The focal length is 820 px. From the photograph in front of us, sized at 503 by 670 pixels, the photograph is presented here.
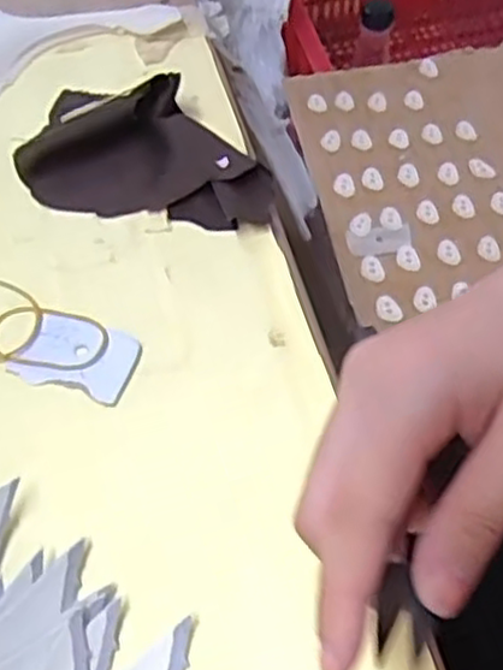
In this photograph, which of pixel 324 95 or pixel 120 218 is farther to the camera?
pixel 324 95

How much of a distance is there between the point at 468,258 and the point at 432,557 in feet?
1.54

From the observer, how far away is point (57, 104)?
461 millimetres

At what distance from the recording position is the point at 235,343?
1.200ft

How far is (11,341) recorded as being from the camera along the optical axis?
1.215 feet

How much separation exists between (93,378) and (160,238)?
0.08 meters

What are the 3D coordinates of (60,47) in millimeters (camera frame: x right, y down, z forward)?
(-113, -170, 493)

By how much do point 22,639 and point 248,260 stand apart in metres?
0.20

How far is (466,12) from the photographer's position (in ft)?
3.74

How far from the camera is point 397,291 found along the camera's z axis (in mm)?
640

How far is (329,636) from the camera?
209mm

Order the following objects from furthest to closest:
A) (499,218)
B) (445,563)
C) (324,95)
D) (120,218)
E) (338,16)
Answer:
(338,16), (324,95), (499,218), (120,218), (445,563)

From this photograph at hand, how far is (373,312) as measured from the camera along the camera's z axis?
25.11 inches

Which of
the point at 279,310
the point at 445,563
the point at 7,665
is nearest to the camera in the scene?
the point at 445,563

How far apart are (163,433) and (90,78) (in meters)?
0.24

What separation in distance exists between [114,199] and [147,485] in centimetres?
15.6

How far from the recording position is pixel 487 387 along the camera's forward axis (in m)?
0.22

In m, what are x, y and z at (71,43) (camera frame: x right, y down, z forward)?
(-0.107, -0.173, 0.495)

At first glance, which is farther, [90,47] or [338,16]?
[338,16]

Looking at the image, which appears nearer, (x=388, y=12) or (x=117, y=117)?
(x=117, y=117)

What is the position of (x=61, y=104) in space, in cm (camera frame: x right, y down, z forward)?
(-10.5, -12.7, 45.9)

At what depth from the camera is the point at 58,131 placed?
1.441ft

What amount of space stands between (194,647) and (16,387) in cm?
13.7
